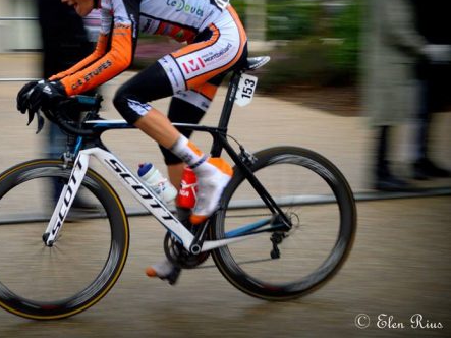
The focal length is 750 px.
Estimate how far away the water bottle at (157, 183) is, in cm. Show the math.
Edge pixels: (139, 164), (174, 200)
Actual span ≈ 27.8 cm
Span in the image = √((174 − 139)² + (200 − 164)²) = 50 px
Distance = focal length × actual span / span in the image = 750 × 27.8 / 50 = 417.0 cm
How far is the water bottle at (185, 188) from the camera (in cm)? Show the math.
Edge pixels: (191, 169), (181, 208)
Actual span ≈ 22.8 cm
Span in the image = √((191 − 181)² + (208 − 169)²) = 40 px
Distance = focal length × actual span / span in the image = 750 × 22.8 / 40 = 427.5 cm
